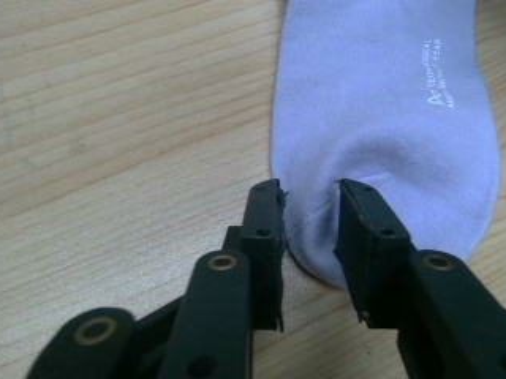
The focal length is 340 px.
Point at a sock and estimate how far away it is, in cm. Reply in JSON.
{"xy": [383, 122], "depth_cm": 10.1}
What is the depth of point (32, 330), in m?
0.098
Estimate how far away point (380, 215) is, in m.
0.077
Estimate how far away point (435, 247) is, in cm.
9.5
